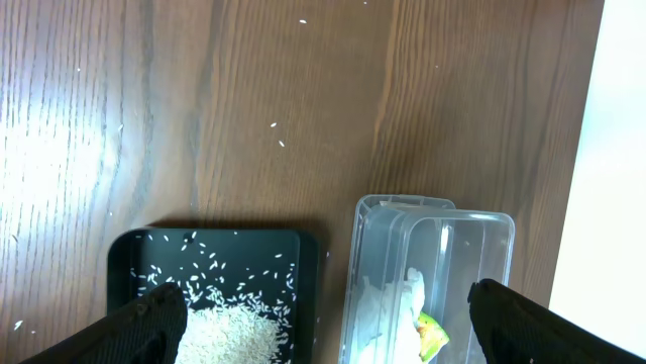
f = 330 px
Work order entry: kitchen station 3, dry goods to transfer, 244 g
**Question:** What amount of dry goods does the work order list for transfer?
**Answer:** 244 g

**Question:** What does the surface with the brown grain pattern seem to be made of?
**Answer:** It seems to be made of wood, or a wood-look material.

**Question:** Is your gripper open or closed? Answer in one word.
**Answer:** Open

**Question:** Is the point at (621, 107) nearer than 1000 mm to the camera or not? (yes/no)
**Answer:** yes

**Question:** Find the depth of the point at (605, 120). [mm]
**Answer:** 480 mm

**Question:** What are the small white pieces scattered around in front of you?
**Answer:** They look like grains of rice.

